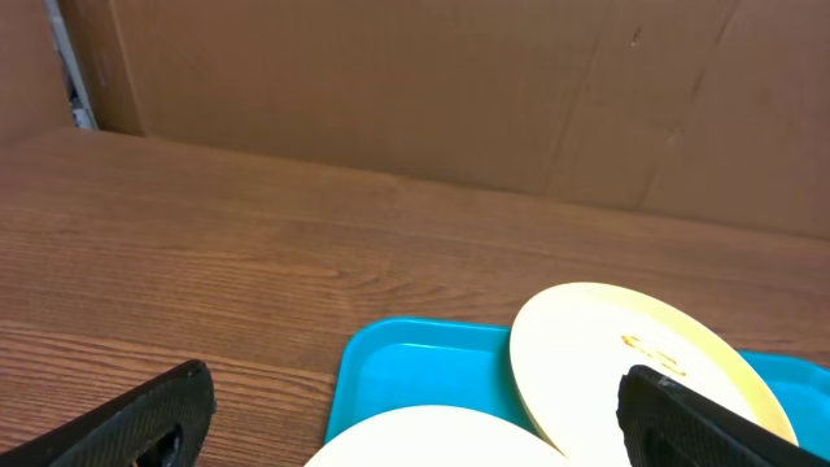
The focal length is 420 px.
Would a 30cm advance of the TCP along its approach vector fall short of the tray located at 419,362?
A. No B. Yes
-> A. No
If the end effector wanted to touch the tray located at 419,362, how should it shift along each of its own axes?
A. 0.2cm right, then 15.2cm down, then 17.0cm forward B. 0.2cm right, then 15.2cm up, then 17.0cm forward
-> A. 0.2cm right, then 15.2cm down, then 17.0cm forward
